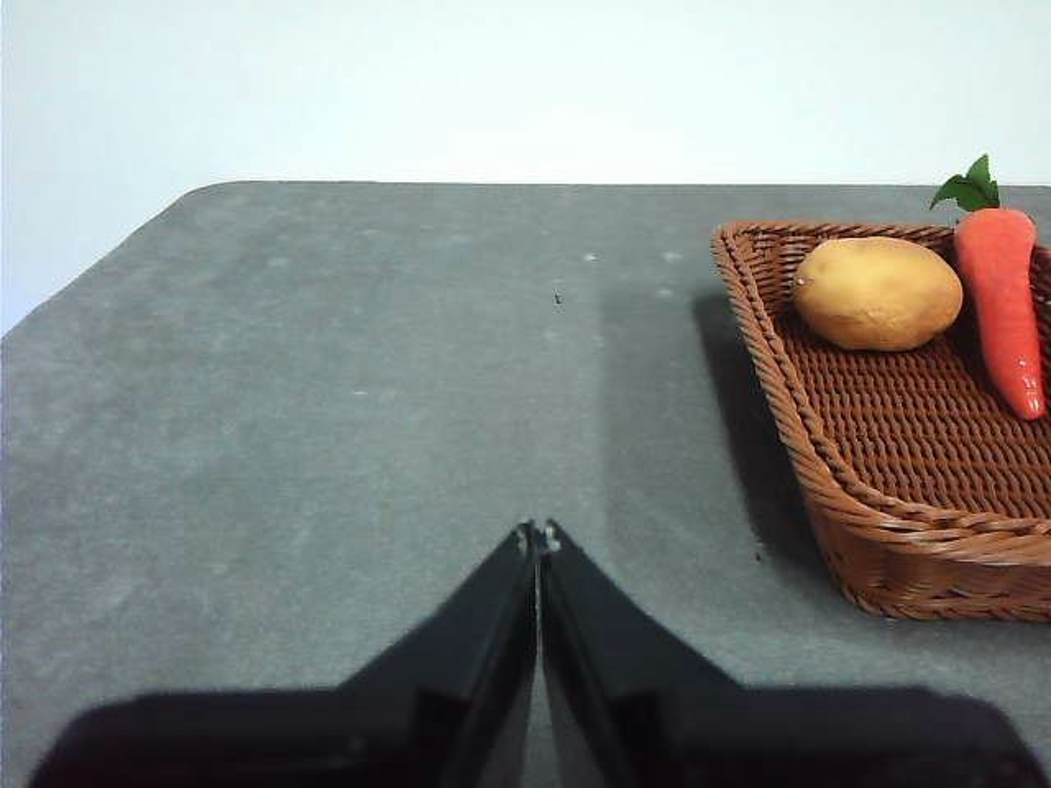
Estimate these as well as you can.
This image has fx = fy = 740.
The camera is 211 millimeters above the table.
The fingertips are 118 millimeters off the table.
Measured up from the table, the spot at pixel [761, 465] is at 0 millimeters.
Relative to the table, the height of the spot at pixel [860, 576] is 19 millimeters.
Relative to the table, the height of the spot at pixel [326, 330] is 0 millimeters.
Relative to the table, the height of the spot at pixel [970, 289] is 49 millimeters.
